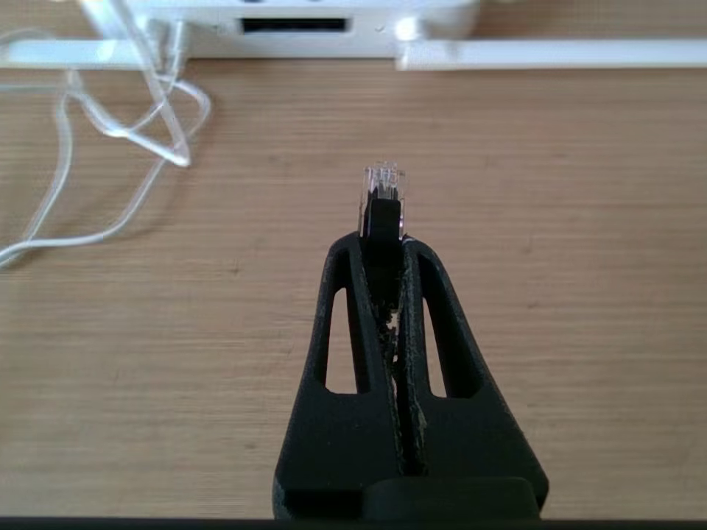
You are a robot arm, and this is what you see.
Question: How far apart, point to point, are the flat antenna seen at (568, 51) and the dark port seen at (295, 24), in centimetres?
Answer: About 14.2 cm, straight-line.

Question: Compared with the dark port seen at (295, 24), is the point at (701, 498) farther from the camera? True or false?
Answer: false

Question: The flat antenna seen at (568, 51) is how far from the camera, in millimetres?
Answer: It's roughly 253 mm from the lens.

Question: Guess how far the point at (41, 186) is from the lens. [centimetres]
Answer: 24.2 cm, roughly.

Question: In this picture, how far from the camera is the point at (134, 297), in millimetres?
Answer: Estimated at 220 mm.

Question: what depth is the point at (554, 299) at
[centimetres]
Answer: Roughly 21.6 cm from the viewpoint.

